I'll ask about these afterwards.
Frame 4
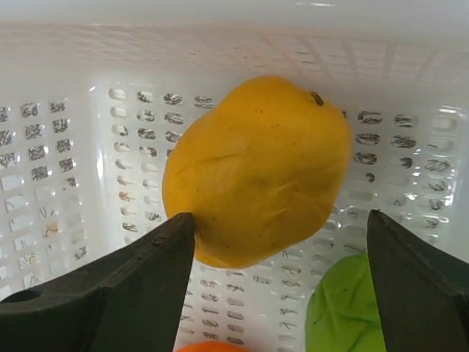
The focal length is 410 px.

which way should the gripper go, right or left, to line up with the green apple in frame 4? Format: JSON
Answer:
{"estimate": "right"}
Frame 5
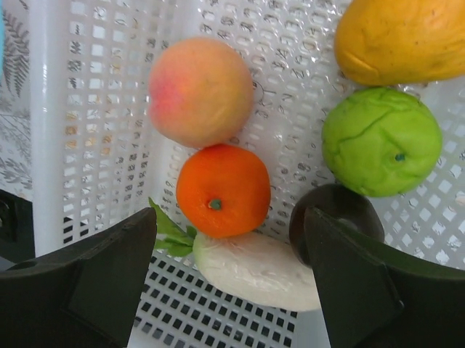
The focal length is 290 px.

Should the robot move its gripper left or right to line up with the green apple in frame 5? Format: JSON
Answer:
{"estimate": "right"}
